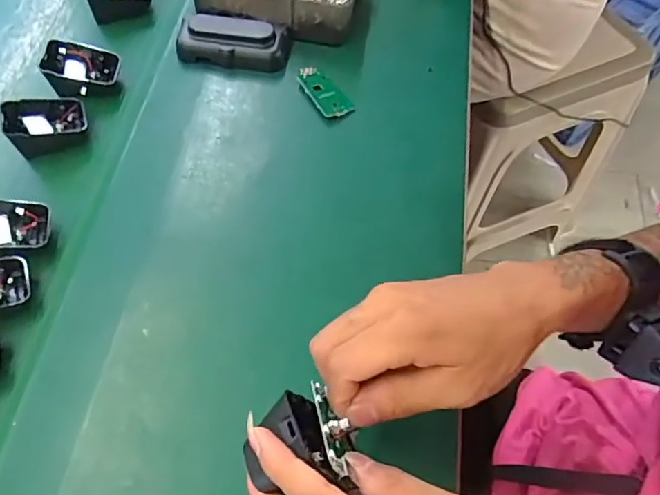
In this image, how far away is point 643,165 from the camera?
139.9 cm

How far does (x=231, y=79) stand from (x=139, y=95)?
9.1 centimetres

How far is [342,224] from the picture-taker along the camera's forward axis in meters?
0.44

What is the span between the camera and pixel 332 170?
1.497 feet

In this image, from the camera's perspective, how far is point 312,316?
398 mm

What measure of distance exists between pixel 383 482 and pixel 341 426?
0.04m

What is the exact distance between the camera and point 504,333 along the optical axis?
0.905ft

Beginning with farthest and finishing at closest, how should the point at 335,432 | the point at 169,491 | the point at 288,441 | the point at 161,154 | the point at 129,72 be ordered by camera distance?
the point at 129,72 → the point at 161,154 → the point at 169,491 → the point at 335,432 → the point at 288,441

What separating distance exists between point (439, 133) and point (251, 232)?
0.20m

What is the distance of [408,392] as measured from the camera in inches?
10.66

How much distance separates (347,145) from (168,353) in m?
0.24

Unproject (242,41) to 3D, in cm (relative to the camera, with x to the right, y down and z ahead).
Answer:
(-8.6, -19.7, 49.0)

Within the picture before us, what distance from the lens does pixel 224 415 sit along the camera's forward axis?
33.9cm

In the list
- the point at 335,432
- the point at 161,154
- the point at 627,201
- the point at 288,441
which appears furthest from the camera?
the point at 627,201

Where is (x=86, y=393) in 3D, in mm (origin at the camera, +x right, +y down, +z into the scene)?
(-166, 100, 327)

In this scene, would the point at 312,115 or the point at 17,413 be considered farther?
the point at 312,115

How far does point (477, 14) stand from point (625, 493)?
0.61 metres

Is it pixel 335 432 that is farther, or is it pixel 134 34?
pixel 134 34

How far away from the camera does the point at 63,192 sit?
0.43m

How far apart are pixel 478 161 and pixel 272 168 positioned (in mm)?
563

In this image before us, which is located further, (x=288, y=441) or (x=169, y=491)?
(x=169, y=491)

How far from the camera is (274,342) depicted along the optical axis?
0.38 metres

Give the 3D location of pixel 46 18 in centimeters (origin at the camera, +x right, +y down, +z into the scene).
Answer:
(-31.6, -25.5, 54.2)
